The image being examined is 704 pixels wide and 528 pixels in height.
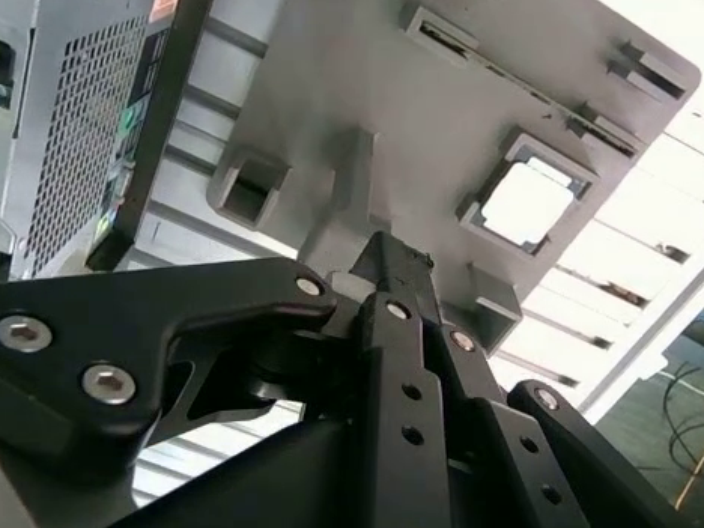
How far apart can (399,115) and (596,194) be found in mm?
130

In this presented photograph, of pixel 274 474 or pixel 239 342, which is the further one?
pixel 239 342

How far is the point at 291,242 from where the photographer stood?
38.8 centimetres

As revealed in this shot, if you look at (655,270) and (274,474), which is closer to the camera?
(274,474)

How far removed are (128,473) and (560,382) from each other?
0.417 metres

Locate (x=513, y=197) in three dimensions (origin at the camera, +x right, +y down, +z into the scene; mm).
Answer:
(94, -38, 350)

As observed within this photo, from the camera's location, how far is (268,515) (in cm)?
7.0

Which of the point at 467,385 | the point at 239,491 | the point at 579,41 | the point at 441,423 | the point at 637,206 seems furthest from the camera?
the point at 637,206

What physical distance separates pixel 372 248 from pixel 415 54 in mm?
195

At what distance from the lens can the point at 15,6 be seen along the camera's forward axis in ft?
0.559

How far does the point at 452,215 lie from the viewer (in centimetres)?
37.3

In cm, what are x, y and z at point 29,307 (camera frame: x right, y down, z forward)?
(-4.3, 0.6, 7.8)

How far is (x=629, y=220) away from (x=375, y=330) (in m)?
0.317

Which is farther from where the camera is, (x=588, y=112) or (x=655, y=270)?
(x=655, y=270)

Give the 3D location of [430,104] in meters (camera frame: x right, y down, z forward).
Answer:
(0.045, -0.090, 0.341)

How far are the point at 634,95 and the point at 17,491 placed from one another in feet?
1.154

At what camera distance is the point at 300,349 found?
11.6 cm

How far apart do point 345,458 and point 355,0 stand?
0.285 metres

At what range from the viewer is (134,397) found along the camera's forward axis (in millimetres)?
73

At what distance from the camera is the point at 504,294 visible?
1.233ft

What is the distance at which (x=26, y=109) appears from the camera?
0.188 meters

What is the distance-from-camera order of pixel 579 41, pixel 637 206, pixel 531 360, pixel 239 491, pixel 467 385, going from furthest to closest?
pixel 531 360, pixel 637 206, pixel 579 41, pixel 467 385, pixel 239 491

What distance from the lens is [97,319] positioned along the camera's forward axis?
0.082 meters
